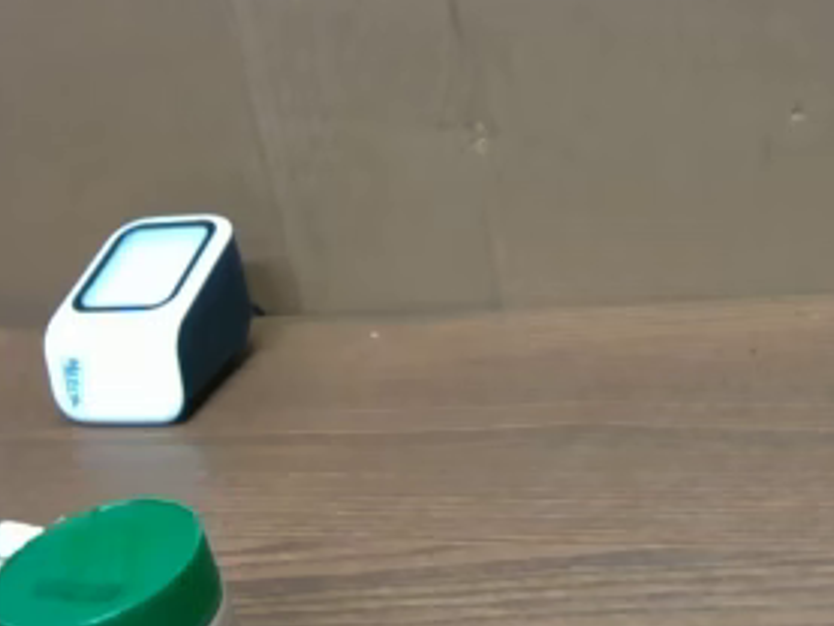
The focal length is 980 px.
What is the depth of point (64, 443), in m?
0.572
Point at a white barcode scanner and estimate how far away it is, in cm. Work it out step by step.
Pixel: (146, 341)
Opposite edges: (52, 319), (248, 319)
Size in pixels = 248 - 52 = 196 px
Physical size ≈ 11.5 cm
Distance = focal length × physical size / size in pixels = 980 × 11.5 / 196 = 57.5 cm
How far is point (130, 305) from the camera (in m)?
0.573
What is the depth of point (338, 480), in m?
0.492
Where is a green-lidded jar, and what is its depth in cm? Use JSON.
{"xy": [103, 597], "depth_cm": 29.0}
